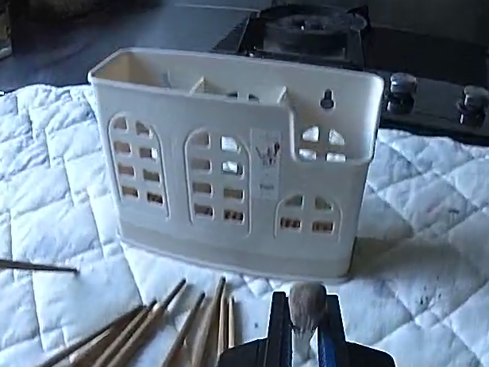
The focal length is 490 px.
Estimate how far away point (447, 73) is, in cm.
79.0
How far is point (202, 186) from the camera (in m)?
0.327
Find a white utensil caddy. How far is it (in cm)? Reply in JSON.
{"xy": [240, 164], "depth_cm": 31.1}
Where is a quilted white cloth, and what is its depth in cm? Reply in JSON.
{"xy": [478, 275], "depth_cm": 37.3}
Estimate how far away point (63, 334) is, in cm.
29.9
